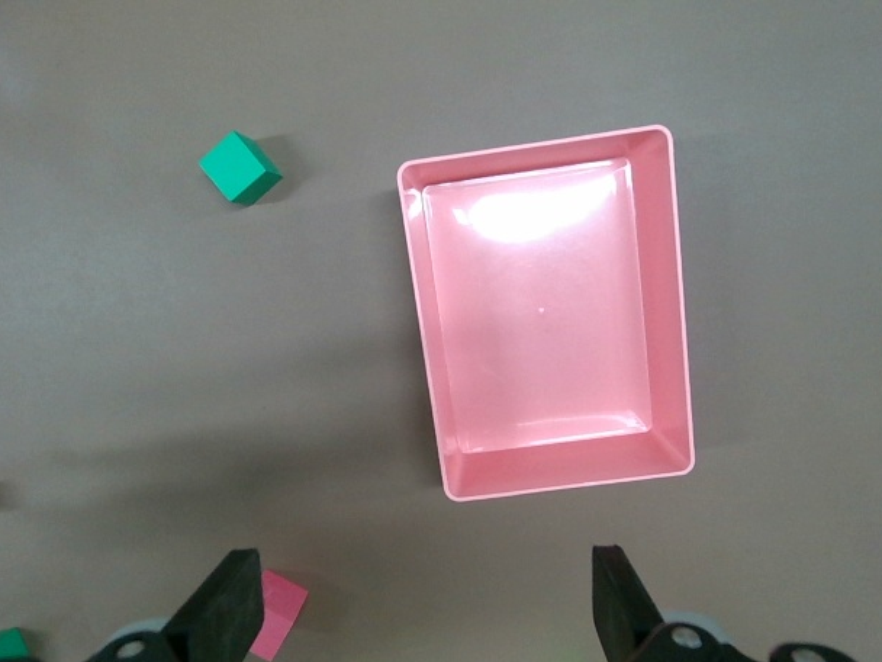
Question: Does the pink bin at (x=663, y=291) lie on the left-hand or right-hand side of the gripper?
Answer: Right for the pink bin.

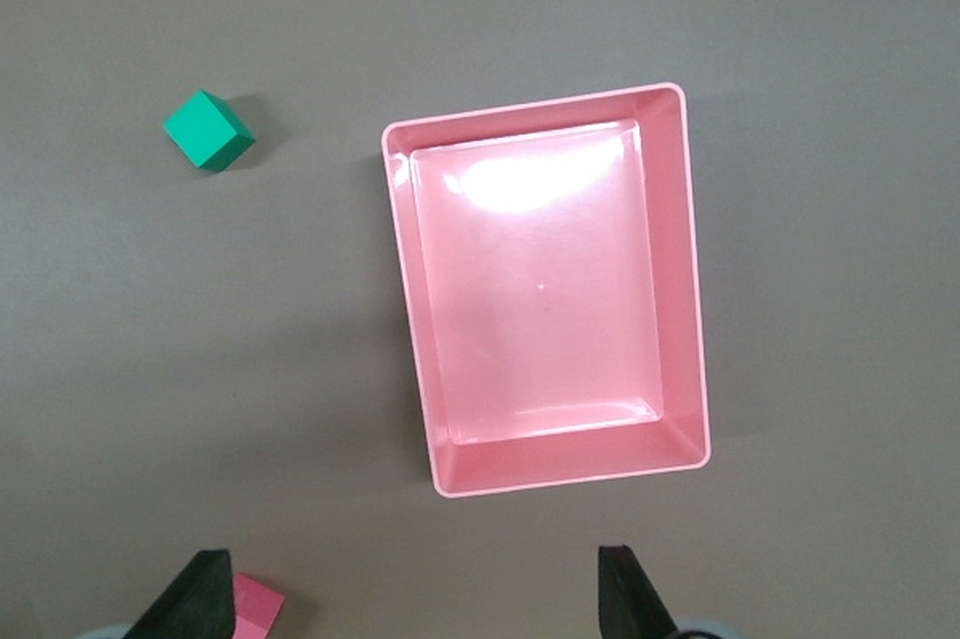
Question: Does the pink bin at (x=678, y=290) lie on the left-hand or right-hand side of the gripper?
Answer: Right for the pink bin.

